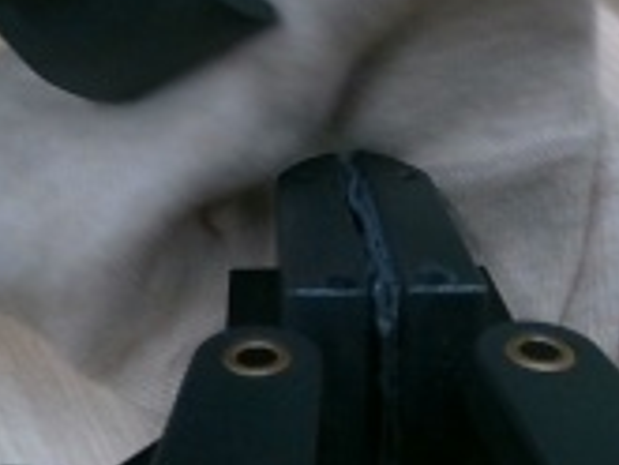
1. How far away from the viewer does the spot at pixel 433,230 sit?
(A) 7.6cm
(B) 3.9cm
(C) 14.8cm
(D) 2.0cm
A
2. the depth at the spot at pixel 395,189?
(A) 8.3cm
(B) 4.7cm
A
3. Which is nearer to us in this shot, the spot at pixel 13,335 or the spot at pixel 440,196?
(A) the spot at pixel 440,196
(B) the spot at pixel 13,335
A
